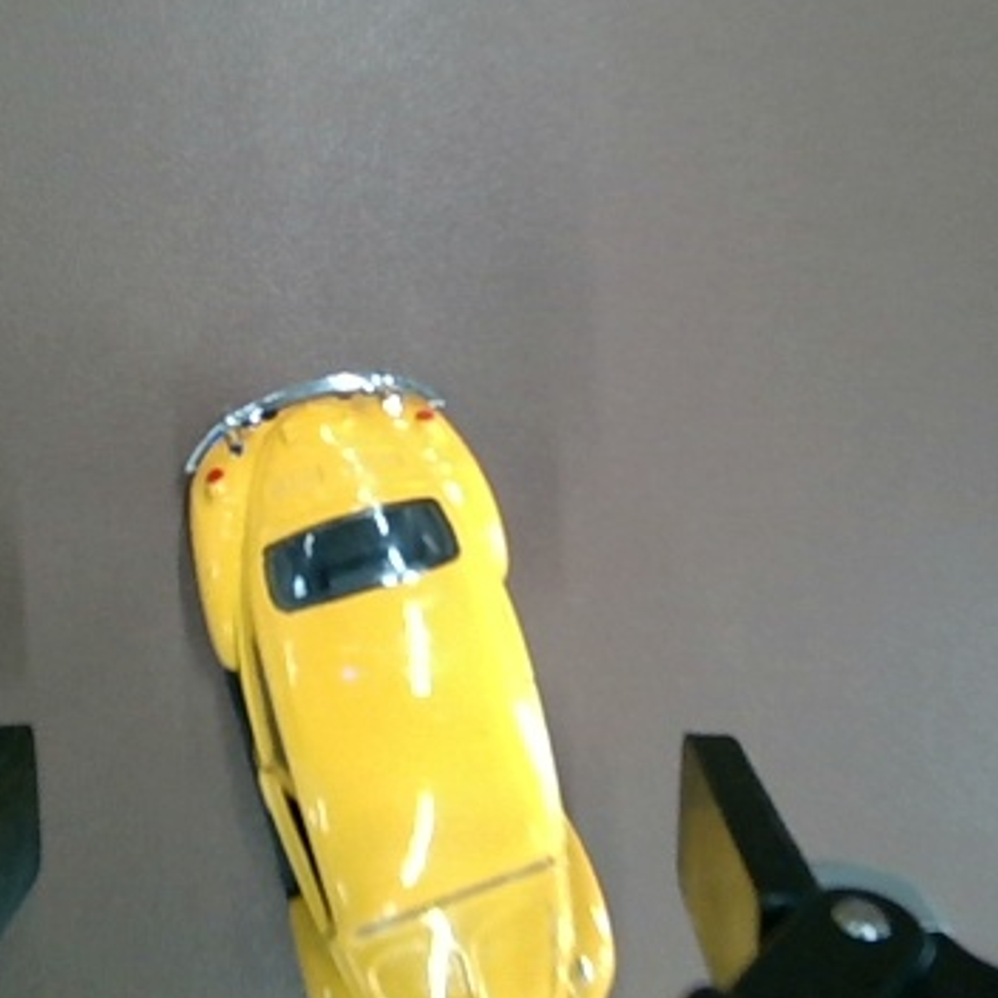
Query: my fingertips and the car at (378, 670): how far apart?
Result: roughly 1.8 cm
